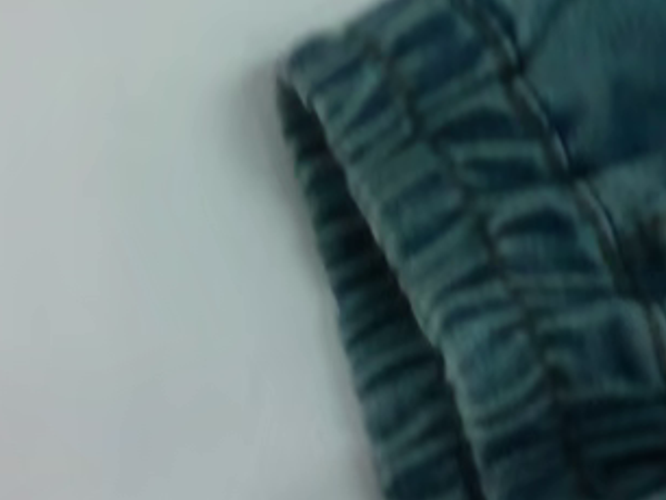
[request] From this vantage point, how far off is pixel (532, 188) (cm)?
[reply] About 26.6 centimeters.
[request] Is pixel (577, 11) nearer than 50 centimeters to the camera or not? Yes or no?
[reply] Yes.
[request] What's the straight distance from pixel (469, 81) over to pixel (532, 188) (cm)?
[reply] About 2.6 centimeters.
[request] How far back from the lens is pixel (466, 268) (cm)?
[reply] About 25.8 centimeters.
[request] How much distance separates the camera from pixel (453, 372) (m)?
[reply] About 0.251 meters.
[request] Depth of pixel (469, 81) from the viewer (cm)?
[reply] About 27.1 centimeters.
